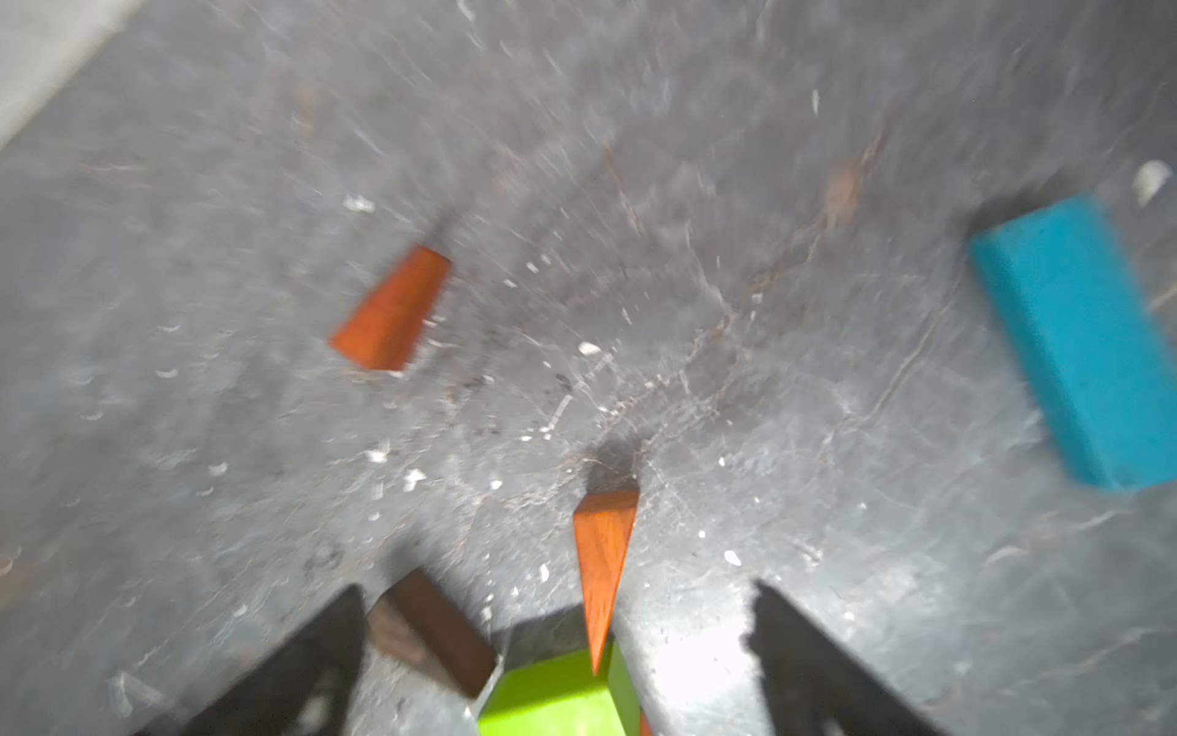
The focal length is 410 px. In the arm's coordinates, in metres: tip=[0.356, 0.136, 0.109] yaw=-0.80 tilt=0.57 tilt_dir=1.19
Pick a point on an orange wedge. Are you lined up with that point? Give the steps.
Orange wedge: at (605, 554)
Spot straight below the gripper: (614, 518)
Error right in the image ≈ -0.004 m
Error up in the image ≈ -0.013 m
Image right, in the arm's axes = (cos(yaw), sin(yaw)) = (cos(-0.80), sin(-0.80)) = (0.697, -0.717)
Image up, in the arm's axes = (-sin(yaw), cos(yaw)) = (0.717, 0.697)
Move = error right × image right + error up × image up = -0.004 × (0.697, -0.717) + (-0.013) × (0.717, 0.697) = (-0.012, -0.006) m
Goal = tip + move = (0.356, 0.136) + (-0.012, -0.006) = (0.344, 0.130) m
Distance to move = √((-0.012)² + (-0.006)²) = 0.013 m
Lined up (within 0.02 m)? 0.013 < 0.02, so yes
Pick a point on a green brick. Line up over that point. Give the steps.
Green brick: at (553, 701)
Spot straight below the gripper: (614, 518)
Error right in the image ≈ -0.024 m
Error up in the image ≈ -0.070 m
Image right, in the arm's axes = (cos(yaw), sin(yaw)) = (cos(-0.80), sin(-0.80)) = (0.697, -0.717)
Image up, in the arm's axes = (-sin(yaw), cos(yaw)) = (0.717, 0.697)
Move = error right × image right + error up × image up = -0.024 × (0.697, -0.717) + (-0.070) × (0.717, 0.697) = (-0.067, -0.032) m
Goal = tip + move = (0.356, 0.136) + (-0.067, -0.032) = (0.289, 0.104) m
Distance to move = √((-0.067)² + (-0.032)²) = 0.074 m
Already lined up (within 0.02 m)? 0.074 ≥ 0.02, so no
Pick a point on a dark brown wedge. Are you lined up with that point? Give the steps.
Dark brown wedge: at (427, 627)
Spot straight below the gripper: (614, 518)
Error right in the image ≈ -0.086 m
Error up in the image ≈ -0.054 m
Image right, in the arm's axes = (cos(yaw), sin(yaw)) = (cos(-0.80), sin(-0.80)) = (0.697, -0.717)
Image up, in the arm's axes = (-sin(yaw), cos(yaw)) = (0.717, 0.697)
Move = error right × image right + error up × image up = -0.086 × (0.697, -0.717) + (-0.054) × (0.717, 0.697) = (-0.099, 0.024) m
Goal = tip + move = (0.356, 0.136) + (-0.099, 0.024) = (0.257, 0.160) m
Distance to move = √((-0.099)² + 0.024²) = 0.102 m
Lined up (within 0.02 m)? 0.102 ≥ 0.02, so no
